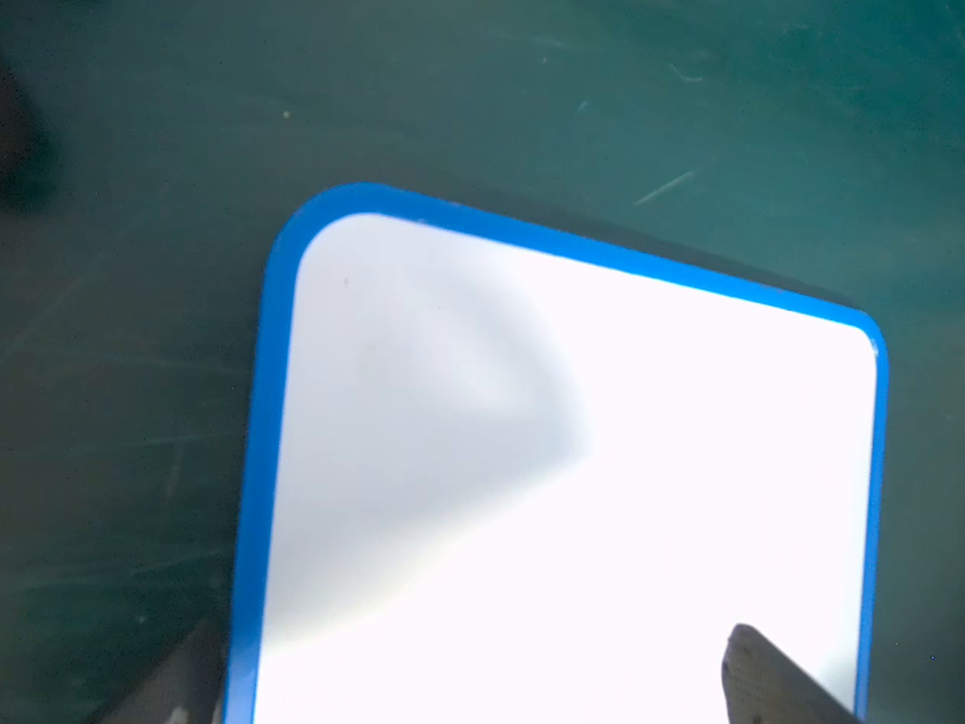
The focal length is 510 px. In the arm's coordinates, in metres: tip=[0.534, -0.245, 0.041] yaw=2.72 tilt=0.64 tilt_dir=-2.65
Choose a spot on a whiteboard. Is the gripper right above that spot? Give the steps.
Whiteboard: pixel (565, 433)
Where the gripper would land: (427, 580)
Error right in the image ≈ 0.037 m
Error up in the image ≈ 0.028 m
Image right, in the arm's axes = (cos(yaw), sin(yaw)) = (cos(2.72), sin(2.72)) = (-0.912, 0.409)
Image up, in the arm's axes = (-sin(yaw), cos(yaw)) = (-0.409, -0.912)
Move = error right · image right + error up · image up = 0.037 · (-0.912, 0.409) + 0.028 · (-0.409, -0.912) = (-0.045, -0.010) m
Target = tip + move = (0.534, -0.245) + (-0.045, -0.010) = (0.489, -0.255) m
Length of the move = √((-0.045)² + (-0.010)²) = 0.046 m
Lined up (within 0.02 m)? 0.046 ≥ 0.02, so no
